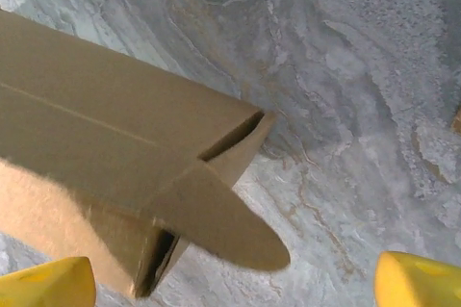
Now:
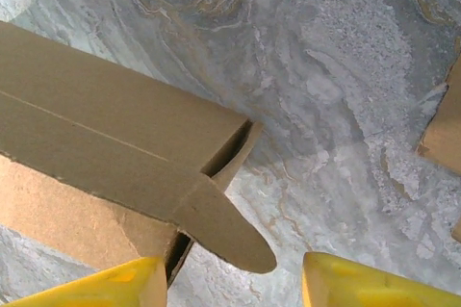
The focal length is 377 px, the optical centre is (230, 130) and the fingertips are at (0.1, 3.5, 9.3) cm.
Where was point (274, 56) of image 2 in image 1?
[290, 29]
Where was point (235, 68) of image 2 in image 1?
[247, 45]
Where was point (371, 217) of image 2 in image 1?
[402, 202]
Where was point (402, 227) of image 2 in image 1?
[438, 214]
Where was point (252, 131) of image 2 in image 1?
[265, 116]
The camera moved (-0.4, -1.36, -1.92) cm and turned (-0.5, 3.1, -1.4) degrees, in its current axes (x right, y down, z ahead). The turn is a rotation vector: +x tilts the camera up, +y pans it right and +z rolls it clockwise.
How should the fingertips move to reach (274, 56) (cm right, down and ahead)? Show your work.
Match in image 1: (290, 29)
Lens distortion: small
Corrected for the turn = (290, 29) rotated by (0.5, -3.1, 1.4) degrees = (272, 27)
Disparity in y = 27 - 56 = -29 px
Pixels from centre = 27 - 130 = -103 px
Depth = (focal length · move down - pixels from centre · move ahead) / disparity = (377 · (-1.36) - (-103) · (-1.92)) / (-29) = (-512.72 - 197.76) / (-29) = -710.48 / (-29) = 24.5 cm
Right of the camera = (x - centre x) · depth / focal length = (274 - 230) · 24.5 / 377 = 2.9 cm
Down from the camera = (y - centre y) · depth / focal length = (56 - 130) · 24.5 / 377 = -4.8 cm
From the fingertips = (right, down, depth) - fingertips = (2.9, -4.8, 24.5) - (0.1, 3.5, 9.3) = (2.8, -8.3, 15.2) cm
Between the fingers? no
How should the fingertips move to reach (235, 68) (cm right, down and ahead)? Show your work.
Match in image 1: (247, 45)
Lens distortion: small
Corrected for the turn = (247, 45) rotated by (0.5, -3.1, 1.4) degrees = (229, 42)
Disparity in y = 42 - 68 = -26 px
Pixels from centre = 42 - 130 = -88 px
Depth = (focal length · move down - pixels from centre · move ahead) / disparity = (377 · (-1.36) - (-88) · (-1.92)) / (-26) = (-512.72 - 168.96) / (-26) = -681.68 / (-26) = 26.2 cm
Right of the camera = (x - centre x) · depth / focal length = (235 - 230) · 26.2 / 377 = 0.3 cm
Down from the camera = (y - centre y) · depth / focal length = (68 - 130) · 26.2 / 377 = -4.3 cm
From the fingertips = (right, down, depth) - fingertips = (0.3, -4.3, 26.2) - (0.1, 3.5, 9.3) = (0.2, -7.8, 16.9) cm
Between the fingers? no
